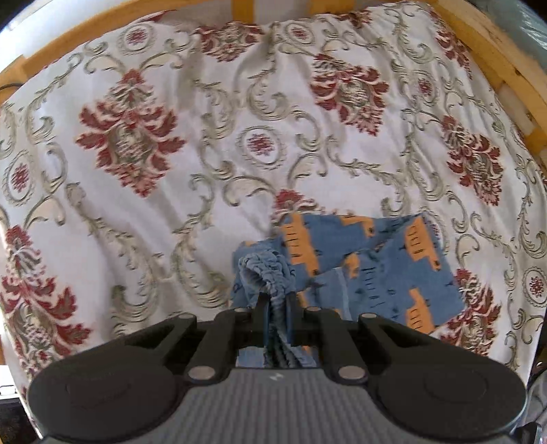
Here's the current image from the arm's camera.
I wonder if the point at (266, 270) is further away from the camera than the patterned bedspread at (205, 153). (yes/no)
no

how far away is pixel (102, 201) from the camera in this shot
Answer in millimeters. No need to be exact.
256

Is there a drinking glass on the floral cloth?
No, there is no drinking glass on it.

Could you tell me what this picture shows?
A black gripper reaches over a crumpled blue-grey piece of fabric lying on a wrinkled white cloth with a dark red and yellow floral print.

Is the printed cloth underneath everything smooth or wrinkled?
It is wrinkled, with many creases and folds.

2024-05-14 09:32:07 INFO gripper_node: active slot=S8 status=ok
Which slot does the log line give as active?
S8

